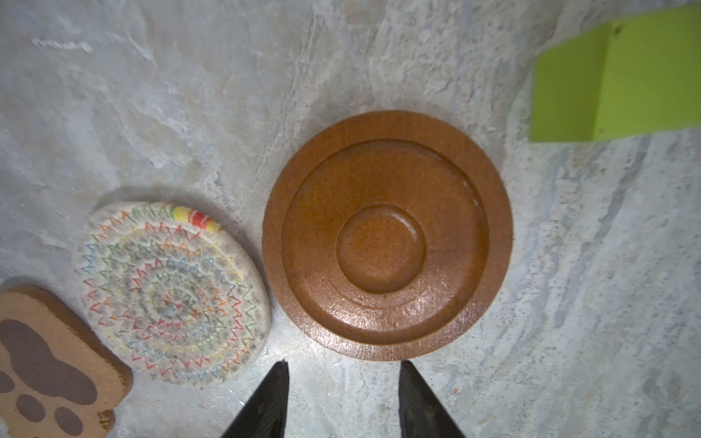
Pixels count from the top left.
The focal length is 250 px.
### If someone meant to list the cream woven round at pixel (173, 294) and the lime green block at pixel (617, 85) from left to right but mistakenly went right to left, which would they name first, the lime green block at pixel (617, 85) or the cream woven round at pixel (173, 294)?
The lime green block.

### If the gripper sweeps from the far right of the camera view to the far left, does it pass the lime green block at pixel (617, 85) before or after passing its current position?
Before.

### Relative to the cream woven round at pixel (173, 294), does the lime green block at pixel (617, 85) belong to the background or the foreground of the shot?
The foreground.

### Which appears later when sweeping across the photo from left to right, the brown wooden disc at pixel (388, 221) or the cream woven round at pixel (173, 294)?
The brown wooden disc.

